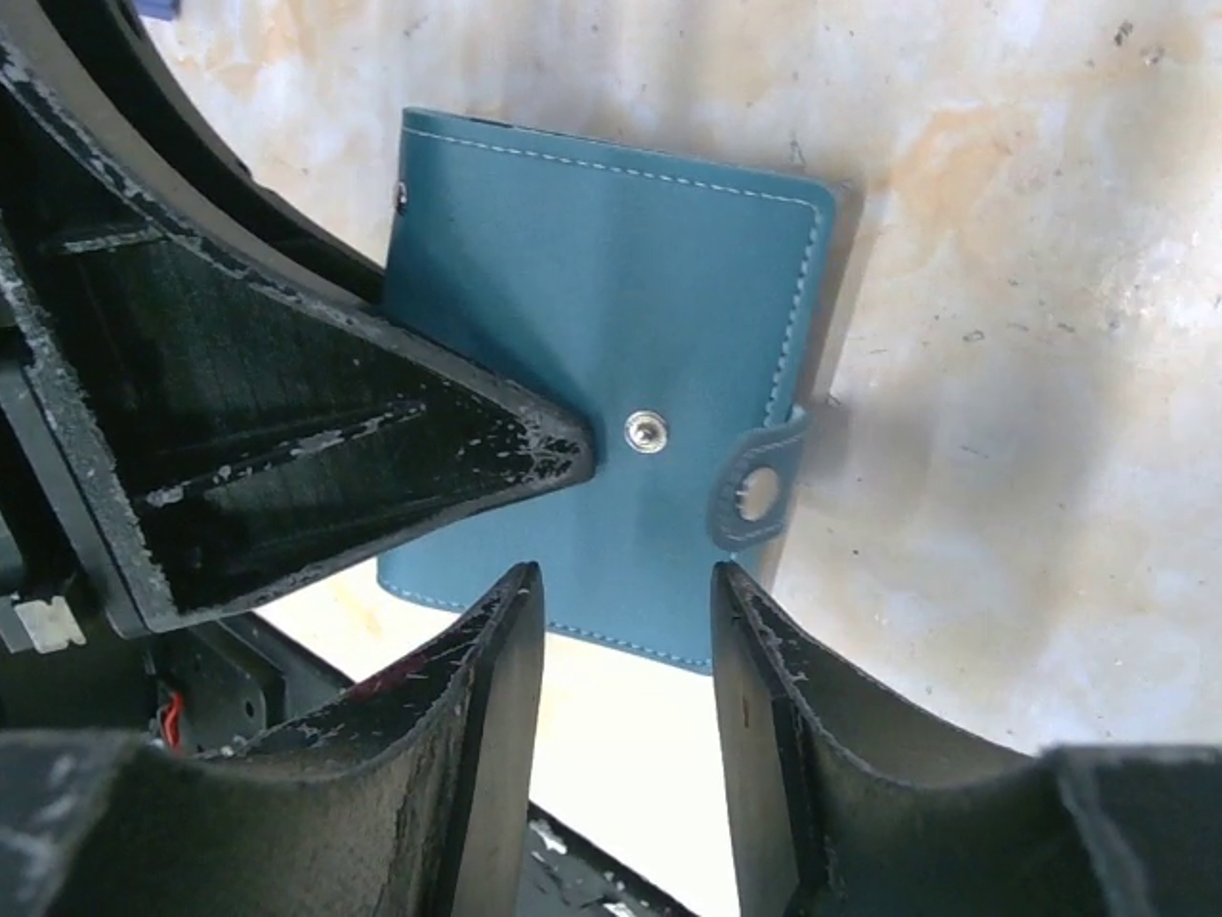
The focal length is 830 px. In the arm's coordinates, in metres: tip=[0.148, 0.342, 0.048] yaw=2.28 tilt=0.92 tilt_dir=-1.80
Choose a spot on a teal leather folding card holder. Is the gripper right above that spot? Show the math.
Teal leather folding card holder: at (606, 266)
Spot straight below the gripper: (693, 553)
Offset right in the picture ≈ -0.012 m
Offset up in the picture ≈ 0.055 m
Picture right, in the arm's axes = (cos(yaw), sin(yaw)) = (cos(2.28), sin(2.28)) = (-0.651, 0.759)
Picture up, in the arm's axes = (-sin(yaw), cos(yaw)) = (-0.759, -0.651)
Move = offset right × picture right + offset up × picture up = -0.012 × (-0.651, 0.759) + 0.055 × (-0.759, -0.651) = (-0.034, -0.045) m
Goal = tip + move = (0.148, 0.342) + (-0.034, -0.045) = (0.114, 0.297) m
Length of the move = √((-0.034)² + (-0.045)²) = 0.056 m
Lined up (within 0.02 m)? 0.056 ≥ 0.02, so no
